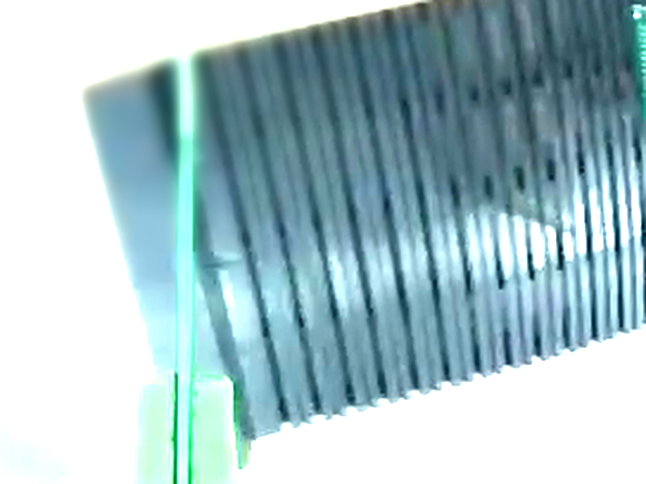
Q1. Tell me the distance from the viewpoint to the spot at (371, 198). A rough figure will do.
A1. In this image, the depth of the spot at (371, 198) is roughly 37cm.

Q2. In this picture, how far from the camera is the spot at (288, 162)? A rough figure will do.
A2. The spot at (288, 162) has a depth from the camera of 36cm.

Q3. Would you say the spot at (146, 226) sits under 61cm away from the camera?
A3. yep

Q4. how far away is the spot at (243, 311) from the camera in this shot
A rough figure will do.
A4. The distance from the camera to the spot at (243, 311) is 37cm.

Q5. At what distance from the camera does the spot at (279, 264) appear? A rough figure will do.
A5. The z-distance from the camera to the spot at (279, 264) is 37cm.

